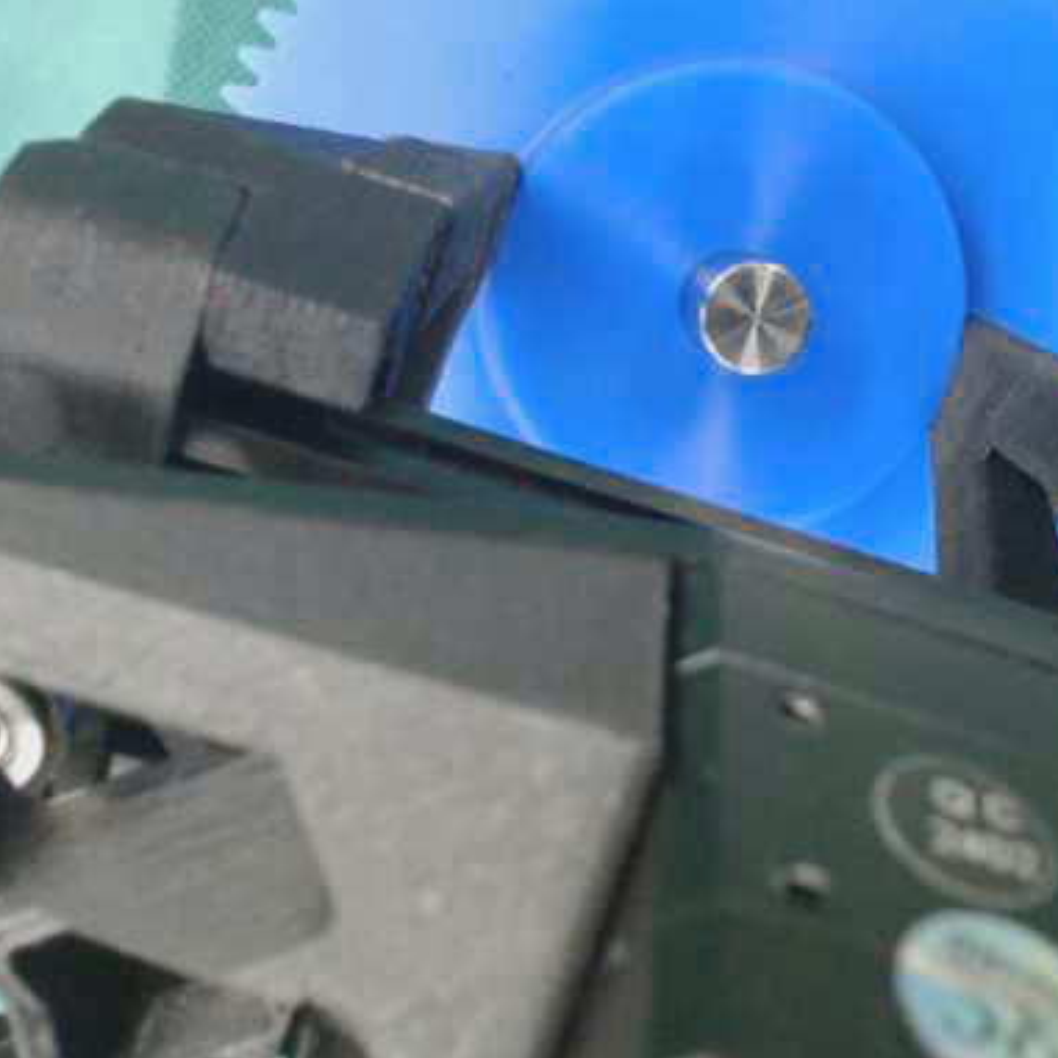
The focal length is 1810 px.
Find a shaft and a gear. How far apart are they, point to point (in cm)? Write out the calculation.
Shaft: at (759, 315), depth ≈ 17.7 cm
Gear: at (690, 6), depth ≈ 17.3 cm
Gap across the image ≈ 3.0 cm
Depth gap = 17.7 − 17.3 = 0.4 cm
Straight-line distance = √(gap across the image² + depth gap²) = √(3.0² + 0.4²) = 3.0 cm
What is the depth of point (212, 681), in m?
0.091
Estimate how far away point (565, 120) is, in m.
0.173
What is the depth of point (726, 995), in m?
0.074
